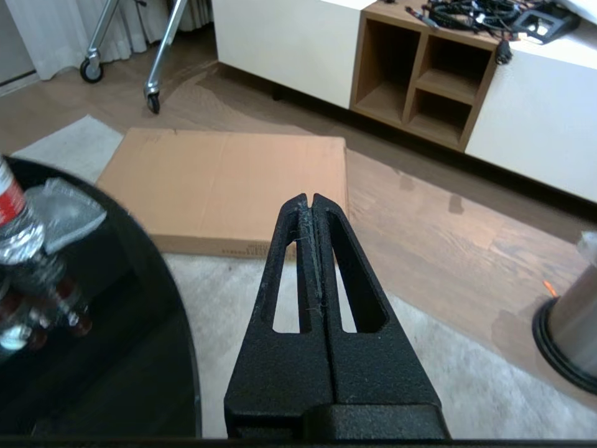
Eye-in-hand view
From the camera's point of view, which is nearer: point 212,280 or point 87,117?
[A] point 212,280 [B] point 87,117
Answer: [A] point 212,280
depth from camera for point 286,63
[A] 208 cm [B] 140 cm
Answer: [B] 140 cm
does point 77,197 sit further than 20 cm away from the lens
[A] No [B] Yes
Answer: [B] Yes
